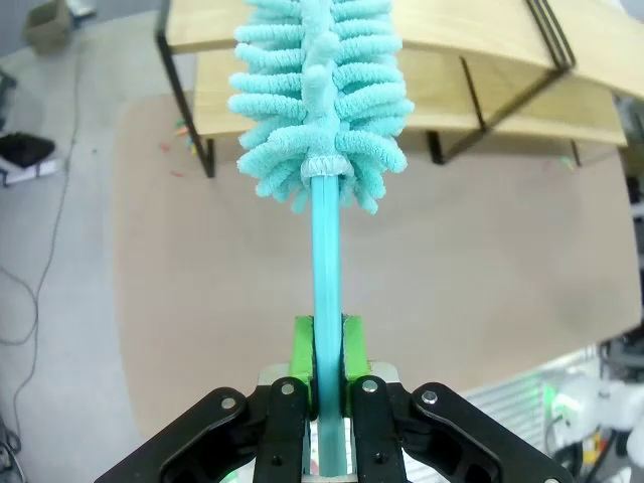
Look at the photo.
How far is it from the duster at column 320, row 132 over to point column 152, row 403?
575mm.
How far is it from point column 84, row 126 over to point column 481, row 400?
1833mm.
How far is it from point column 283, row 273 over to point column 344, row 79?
476mm.
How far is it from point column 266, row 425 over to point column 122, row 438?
1627mm.
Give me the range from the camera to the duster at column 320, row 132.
118mm.
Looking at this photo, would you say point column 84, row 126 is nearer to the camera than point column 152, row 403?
No.
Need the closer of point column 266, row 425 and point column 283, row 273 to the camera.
Point column 266, row 425.
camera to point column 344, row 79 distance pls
121mm.
